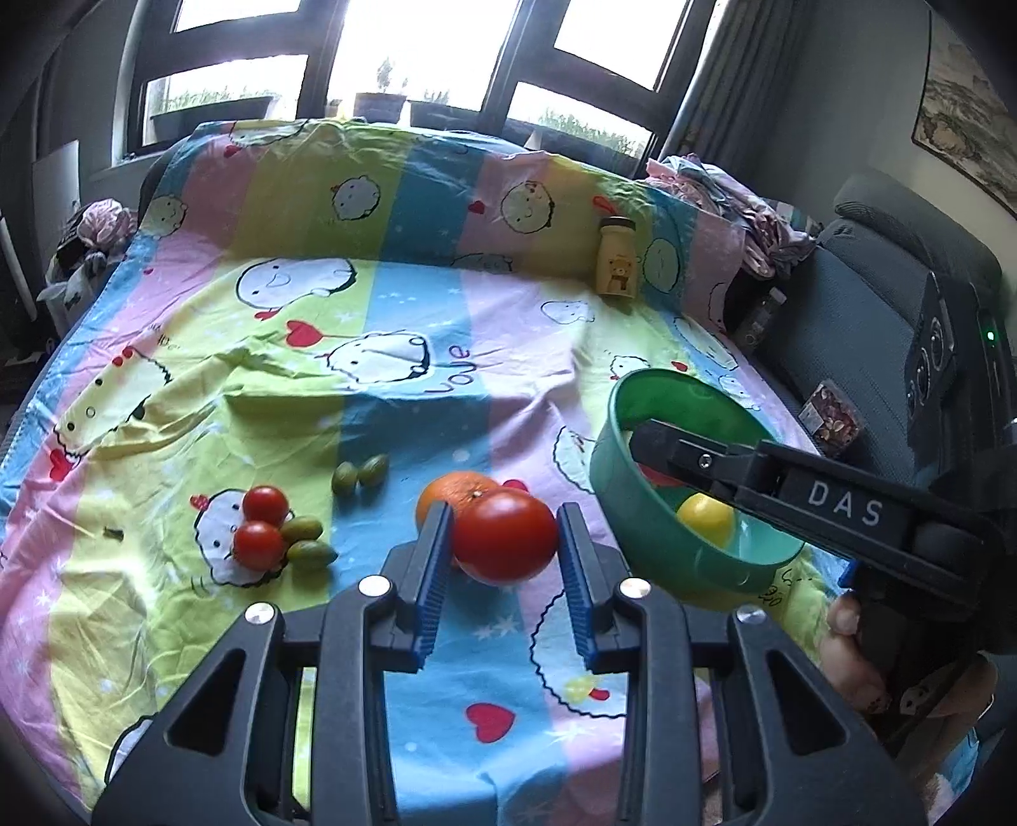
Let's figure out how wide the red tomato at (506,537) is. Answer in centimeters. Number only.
3.3
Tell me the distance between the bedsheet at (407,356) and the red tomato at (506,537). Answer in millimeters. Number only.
284
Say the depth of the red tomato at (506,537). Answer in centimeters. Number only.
11.2
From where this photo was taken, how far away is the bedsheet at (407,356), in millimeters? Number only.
362
